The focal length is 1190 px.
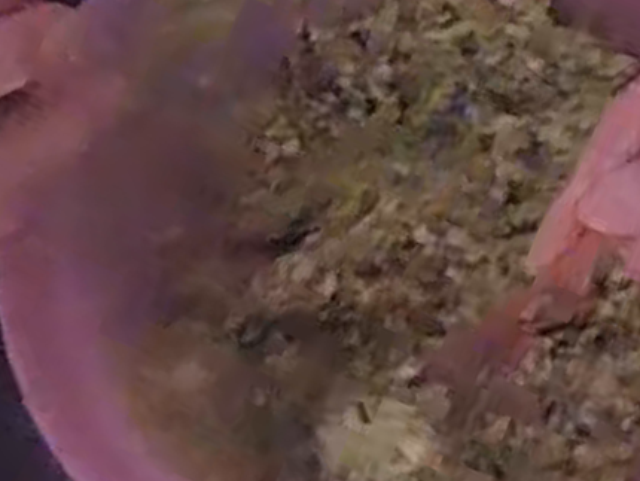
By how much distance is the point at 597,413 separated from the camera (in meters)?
0.445

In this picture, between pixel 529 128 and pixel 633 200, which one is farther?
pixel 529 128

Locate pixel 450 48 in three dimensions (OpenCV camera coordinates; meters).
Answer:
(0.057, -0.084, 0.518)

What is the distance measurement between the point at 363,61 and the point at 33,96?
0.686 ft

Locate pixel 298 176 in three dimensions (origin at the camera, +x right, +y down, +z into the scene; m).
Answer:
(-0.009, -0.029, 0.538)

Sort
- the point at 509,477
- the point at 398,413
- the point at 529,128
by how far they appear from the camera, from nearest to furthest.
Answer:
the point at 398,413
the point at 509,477
the point at 529,128

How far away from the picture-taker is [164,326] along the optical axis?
507 mm

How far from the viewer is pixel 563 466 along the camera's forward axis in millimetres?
445

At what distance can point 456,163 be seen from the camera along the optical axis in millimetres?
508

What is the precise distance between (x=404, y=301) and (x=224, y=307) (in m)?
0.079

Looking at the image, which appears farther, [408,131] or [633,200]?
[408,131]

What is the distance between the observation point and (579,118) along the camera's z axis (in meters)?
0.487

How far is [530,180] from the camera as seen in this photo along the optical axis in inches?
19.96

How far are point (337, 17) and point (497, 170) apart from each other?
0.101m

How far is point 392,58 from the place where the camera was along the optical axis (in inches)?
20.86

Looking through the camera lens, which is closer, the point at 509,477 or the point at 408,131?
the point at 509,477

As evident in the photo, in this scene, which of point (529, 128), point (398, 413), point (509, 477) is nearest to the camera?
point (398, 413)

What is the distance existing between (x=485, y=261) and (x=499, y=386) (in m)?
0.053

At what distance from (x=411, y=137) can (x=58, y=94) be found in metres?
0.204

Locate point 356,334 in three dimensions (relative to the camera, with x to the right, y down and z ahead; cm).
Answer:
(1.6, 4.0, 50.7)

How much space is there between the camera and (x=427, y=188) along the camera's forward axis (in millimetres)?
502

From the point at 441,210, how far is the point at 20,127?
0.199 m

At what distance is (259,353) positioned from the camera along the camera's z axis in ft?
1.683
